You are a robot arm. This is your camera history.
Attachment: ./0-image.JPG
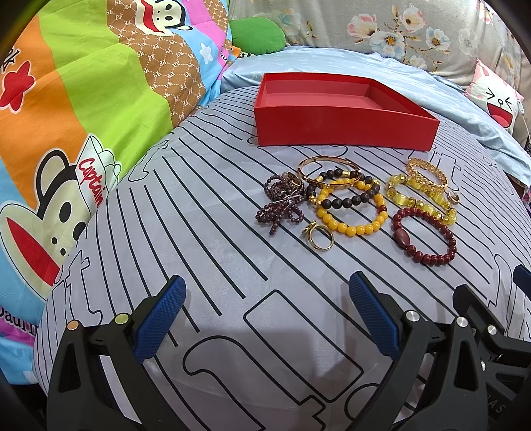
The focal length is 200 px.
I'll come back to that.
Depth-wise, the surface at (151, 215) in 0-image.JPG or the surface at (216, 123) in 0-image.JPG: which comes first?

surface at (151, 215) in 0-image.JPG

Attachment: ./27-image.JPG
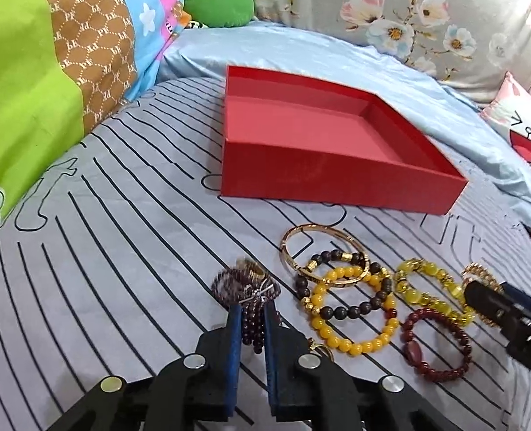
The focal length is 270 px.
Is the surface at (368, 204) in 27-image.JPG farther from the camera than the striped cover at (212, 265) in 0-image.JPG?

Yes.

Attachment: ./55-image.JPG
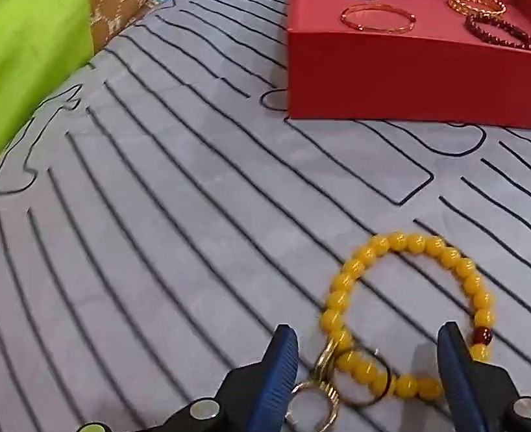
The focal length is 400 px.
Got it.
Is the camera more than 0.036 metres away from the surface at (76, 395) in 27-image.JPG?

Yes.

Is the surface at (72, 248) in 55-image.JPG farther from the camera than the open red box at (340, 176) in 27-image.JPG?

No.

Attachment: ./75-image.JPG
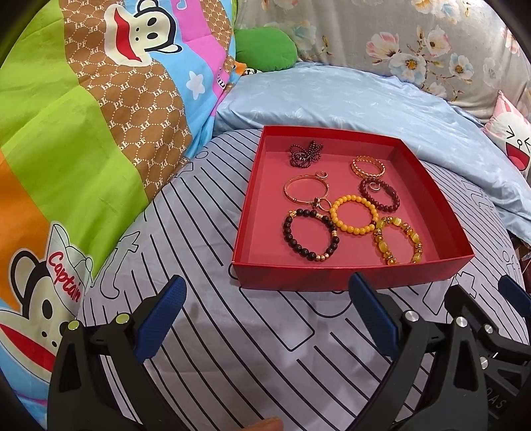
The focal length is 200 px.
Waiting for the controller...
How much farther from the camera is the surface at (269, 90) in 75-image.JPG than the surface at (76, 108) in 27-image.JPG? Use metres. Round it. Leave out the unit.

0.26

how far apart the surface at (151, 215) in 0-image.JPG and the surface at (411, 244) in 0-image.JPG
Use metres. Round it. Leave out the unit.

0.23

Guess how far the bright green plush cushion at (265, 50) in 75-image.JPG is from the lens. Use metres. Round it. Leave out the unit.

0.70

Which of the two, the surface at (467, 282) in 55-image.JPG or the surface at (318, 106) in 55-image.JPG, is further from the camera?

surface at (318, 106) in 55-image.JPG

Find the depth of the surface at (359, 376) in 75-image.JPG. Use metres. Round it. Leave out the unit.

0.12

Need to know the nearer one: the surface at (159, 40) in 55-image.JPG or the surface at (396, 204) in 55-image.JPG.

surface at (396, 204) in 55-image.JPG

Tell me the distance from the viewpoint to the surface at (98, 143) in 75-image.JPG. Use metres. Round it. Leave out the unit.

0.19

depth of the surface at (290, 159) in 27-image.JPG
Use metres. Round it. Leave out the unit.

0.19

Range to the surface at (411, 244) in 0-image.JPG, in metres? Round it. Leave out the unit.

0.13

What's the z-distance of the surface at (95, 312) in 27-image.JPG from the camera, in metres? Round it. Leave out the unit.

0.12

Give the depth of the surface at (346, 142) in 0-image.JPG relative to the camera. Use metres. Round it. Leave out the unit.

0.21

